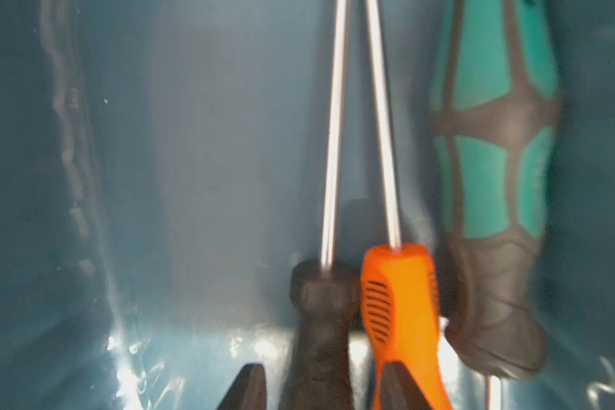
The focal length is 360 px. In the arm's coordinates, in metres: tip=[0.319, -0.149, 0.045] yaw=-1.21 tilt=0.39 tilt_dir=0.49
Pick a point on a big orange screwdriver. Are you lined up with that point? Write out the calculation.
Big orange screwdriver: pixel (399, 283)
Where the gripper would land: (304, 348)
Error right in the picture ≈ 0.026 m
Error up in the picture ≈ 0.020 m
Picture right, in the arm's axes = (cos(yaw), sin(yaw)) = (cos(-1.21), sin(-1.21)) = (0.353, -0.936)
Picture up, in the arm's axes = (-sin(yaw), cos(yaw)) = (0.936, 0.353)
Move = error right · picture right + error up · picture up = 0.026 · (0.353, -0.936) + 0.020 · (0.936, 0.353) = (0.028, -0.017) m
New position = tip + move = (0.319, -0.149) + (0.028, -0.017) = (0.347, -0.166) m
Distance to move = √(0.028² + (-0.017)²) = 0.033 m
Lined up (within 0.02 m)? 0.033 ≥ 0.02, so no
